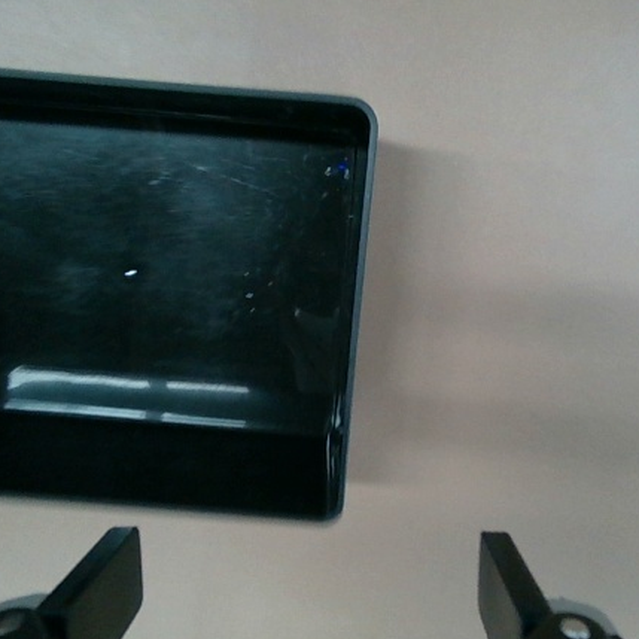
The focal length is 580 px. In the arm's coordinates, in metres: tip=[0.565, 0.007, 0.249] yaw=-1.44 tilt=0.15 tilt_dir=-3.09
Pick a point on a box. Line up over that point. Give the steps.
Box: at (119, 262)
Going straight down, the gripper lands at: (339, 324)
Offset right in the picture ≈ -0.153 m
Offset up in the picture ≈ 0.044 m
Picture right, in the arm's axes = (cos(yaw), sin(yaw)) = (cos(-1.44), sin(-1.44)) = (0.130, -0.991)
Picture up, in the arm's axes = (-sin(yaw), cos(yaw)) = (0.991, 0.130)
Move = offset right × picture right + offset up × picture up = -0.153 × (0.130, -0.991) + 0.044 × (0.991, 0.130) = (0.024, 0.157) m
Goal = tip + move = (0.565, 0.007) + (0.024, 0.157) = (0.589, 0.164) m
Length of the move = √(0.024² + 0.157²) = 0.159 m
Lined up already (within 0.02 m)? 0.159 ≥ 0.02, so no
